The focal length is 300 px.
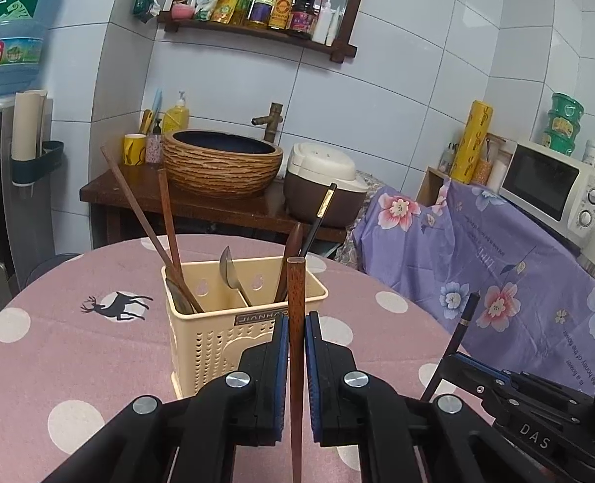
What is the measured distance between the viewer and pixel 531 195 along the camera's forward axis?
796 millimetres

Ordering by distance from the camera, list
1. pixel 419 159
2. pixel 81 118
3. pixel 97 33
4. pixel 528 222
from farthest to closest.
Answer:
pixel 419 159 → pixel 528 222 → pixel 81 118 → pixel 97 33

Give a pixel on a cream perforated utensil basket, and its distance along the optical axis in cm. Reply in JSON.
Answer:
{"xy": [218, 333], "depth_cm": 22.9}

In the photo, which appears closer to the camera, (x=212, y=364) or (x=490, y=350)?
(x=212, y=364)

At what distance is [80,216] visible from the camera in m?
0.78

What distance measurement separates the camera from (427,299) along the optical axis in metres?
0.84

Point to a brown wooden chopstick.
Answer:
[295, 299]

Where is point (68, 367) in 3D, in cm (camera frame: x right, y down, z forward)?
(-27.3, 14.9, 25.9)

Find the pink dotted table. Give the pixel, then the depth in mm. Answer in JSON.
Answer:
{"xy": [66, 358], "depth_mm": 268}

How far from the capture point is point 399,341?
46.8 cm

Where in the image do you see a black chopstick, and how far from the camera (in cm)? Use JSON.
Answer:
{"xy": [318, 220], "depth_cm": 30.9}

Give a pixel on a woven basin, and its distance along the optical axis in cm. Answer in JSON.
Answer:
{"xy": [223, 166], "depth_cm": 75.7}

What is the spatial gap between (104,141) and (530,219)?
1.38m

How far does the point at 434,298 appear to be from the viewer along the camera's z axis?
873mm

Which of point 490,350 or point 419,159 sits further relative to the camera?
point 419,159

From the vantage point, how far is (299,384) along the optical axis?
0.394ft

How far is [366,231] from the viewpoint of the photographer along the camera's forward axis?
0.85 meters

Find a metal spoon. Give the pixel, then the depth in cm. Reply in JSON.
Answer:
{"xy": [228, 265], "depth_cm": 27.4}

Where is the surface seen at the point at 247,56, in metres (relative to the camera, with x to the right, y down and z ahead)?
(-0.190, -0.708, 0.985)

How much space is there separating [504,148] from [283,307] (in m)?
1.18

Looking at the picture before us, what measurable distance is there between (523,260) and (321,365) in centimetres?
90.3

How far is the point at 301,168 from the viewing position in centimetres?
76.0

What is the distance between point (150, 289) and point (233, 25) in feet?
3.06
